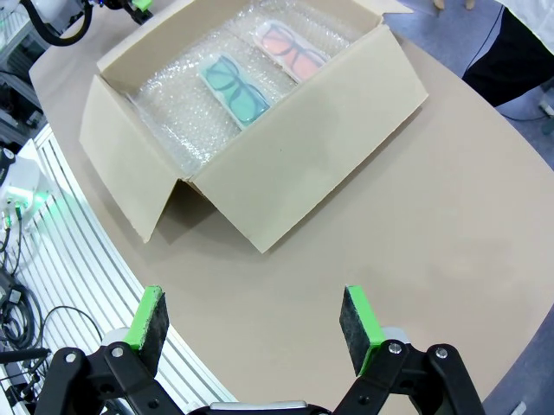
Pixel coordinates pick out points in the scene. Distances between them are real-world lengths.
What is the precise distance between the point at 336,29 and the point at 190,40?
0.816ft

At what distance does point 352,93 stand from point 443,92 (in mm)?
187

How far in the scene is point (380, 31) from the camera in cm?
36.0

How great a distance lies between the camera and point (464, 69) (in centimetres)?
134.1

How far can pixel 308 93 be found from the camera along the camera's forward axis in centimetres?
35.1

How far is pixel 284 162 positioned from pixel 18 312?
30.86 inches

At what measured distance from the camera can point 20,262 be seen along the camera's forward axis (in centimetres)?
62.1

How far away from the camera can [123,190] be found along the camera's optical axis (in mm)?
396

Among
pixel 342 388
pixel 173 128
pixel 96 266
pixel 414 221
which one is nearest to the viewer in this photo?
pixel 342 388

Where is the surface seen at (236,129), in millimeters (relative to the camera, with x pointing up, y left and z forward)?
(124, 60, 448)

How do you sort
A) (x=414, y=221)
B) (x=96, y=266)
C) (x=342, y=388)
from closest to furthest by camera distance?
(x=342, y=388) → (x=414, y=221) → (x=96, y=266)

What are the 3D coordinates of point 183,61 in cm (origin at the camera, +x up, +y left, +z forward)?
(26.3, 16.4, 48.2)

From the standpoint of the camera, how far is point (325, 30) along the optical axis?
0.470 m

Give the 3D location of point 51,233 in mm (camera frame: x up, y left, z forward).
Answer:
(-48, 555, 626)

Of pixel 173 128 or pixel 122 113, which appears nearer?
pixel 122 113

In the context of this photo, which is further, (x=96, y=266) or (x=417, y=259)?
(x=96, y=266)

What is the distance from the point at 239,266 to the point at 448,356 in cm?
33.5

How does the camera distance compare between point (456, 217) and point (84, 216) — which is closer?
point (456, 217)

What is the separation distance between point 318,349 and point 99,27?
81.9 centimetres

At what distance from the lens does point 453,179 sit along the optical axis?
39.5cm

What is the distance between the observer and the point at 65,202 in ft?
2.100

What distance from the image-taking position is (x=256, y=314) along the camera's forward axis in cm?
38.8

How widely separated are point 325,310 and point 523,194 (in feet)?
1.155
